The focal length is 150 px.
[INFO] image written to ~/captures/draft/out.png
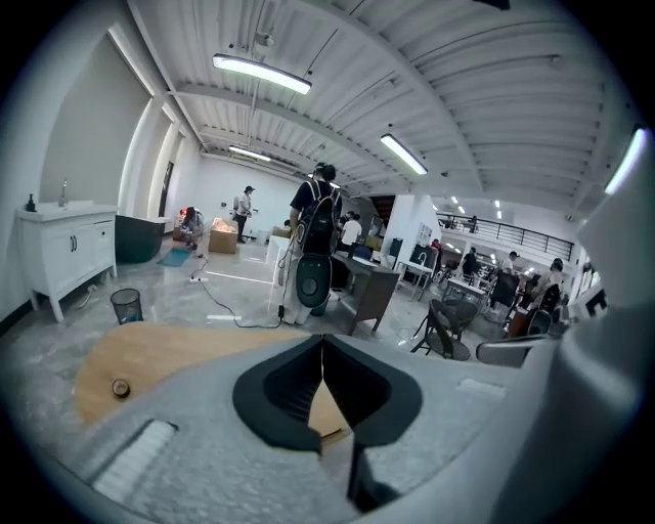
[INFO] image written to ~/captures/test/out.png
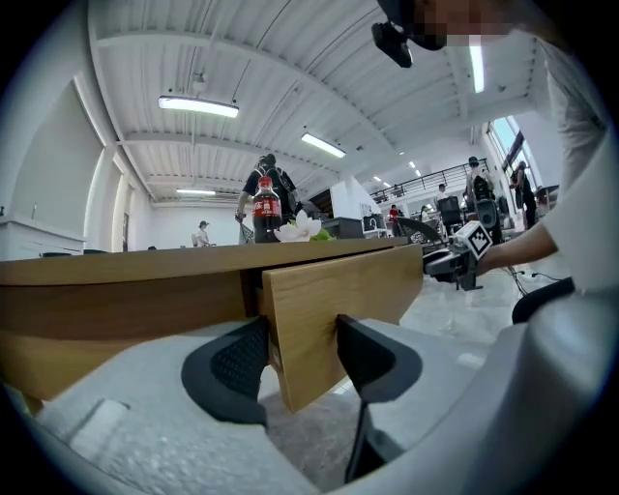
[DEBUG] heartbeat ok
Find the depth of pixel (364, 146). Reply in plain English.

In this image, the depth of pixel (364, 146) is roughly 3.14 meters.

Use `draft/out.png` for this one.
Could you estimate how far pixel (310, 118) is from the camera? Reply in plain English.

Pixel (310, 118) sits 2.22 meters from the camera.

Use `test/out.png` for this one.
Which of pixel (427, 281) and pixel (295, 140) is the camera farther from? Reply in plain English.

Out of pixel (427, 281) and pixel (295, 140), the one further from the camera is pixel (295, 140).

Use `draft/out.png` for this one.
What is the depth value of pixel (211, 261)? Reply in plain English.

Relative to the camera, pixel (211, 261) sits at a depth of 2.39 meters.

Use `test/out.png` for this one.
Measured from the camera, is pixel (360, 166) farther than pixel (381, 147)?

yes

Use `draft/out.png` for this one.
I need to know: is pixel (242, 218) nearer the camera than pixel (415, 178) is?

no

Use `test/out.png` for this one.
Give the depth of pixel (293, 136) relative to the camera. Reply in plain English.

Pixel (293, 136) has a depth from the camera of 2.75 meters.

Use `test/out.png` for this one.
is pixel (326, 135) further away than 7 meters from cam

no

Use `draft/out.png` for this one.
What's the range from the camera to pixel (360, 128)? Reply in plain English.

Relative to the camera, pixel (360, 128) sits at a depth of 2.22 meters.

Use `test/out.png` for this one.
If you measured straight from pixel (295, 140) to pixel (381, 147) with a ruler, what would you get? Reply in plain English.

Measured point to point, pixel (295, 140) and pixel (381, 147) are 2.21 meters apart.

